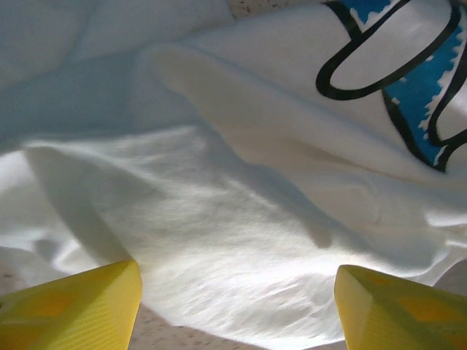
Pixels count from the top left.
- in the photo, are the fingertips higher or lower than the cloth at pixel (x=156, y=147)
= lower
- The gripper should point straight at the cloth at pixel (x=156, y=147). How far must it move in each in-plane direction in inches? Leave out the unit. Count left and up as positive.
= [+1.1, +1.4]
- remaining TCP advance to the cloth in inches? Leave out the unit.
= 0.9
